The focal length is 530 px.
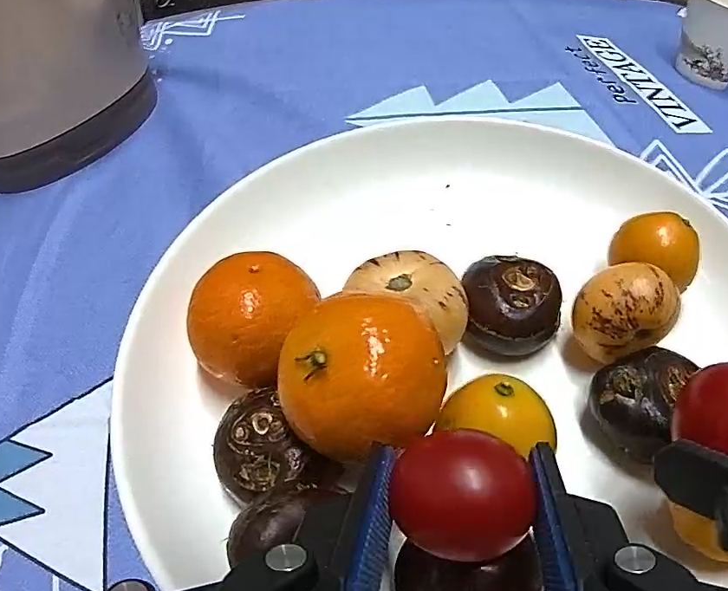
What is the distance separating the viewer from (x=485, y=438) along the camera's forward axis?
0.107 m

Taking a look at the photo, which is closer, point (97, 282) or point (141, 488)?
point (141, 488)

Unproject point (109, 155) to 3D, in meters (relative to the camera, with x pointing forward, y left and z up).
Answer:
(0.333, 0.180, 0.097)

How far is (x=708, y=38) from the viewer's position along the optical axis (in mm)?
344

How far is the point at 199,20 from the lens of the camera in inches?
18.28

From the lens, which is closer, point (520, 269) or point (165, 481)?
point (165, 481)

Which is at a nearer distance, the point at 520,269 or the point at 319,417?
the point at 319,417

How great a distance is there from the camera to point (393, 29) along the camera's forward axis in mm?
431

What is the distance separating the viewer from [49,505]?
17.1 cm

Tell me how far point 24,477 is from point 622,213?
0.958 feet

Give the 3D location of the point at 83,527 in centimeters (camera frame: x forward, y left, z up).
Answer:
(16.5, 10.8, -8.2)

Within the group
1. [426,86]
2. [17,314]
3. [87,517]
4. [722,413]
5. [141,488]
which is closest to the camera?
[722,413]

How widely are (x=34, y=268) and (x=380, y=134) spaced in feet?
0.674

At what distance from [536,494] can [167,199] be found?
0.845 ft

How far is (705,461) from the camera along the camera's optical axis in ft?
0.311

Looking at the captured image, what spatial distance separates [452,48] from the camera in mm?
402

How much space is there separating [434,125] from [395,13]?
27.9 centimetres

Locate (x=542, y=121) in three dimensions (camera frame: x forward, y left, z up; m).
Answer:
(0.323, -0.113, 0.116)

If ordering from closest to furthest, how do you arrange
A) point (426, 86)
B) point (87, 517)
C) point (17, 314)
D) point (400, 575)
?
point (400, 575), point (87, 517), point (17, 314), point (426, 86)

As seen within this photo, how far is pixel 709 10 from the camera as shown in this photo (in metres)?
0.326

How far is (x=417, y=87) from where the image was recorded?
1.168 ft

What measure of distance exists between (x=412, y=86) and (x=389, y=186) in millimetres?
145

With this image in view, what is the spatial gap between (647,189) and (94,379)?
10.41 inches
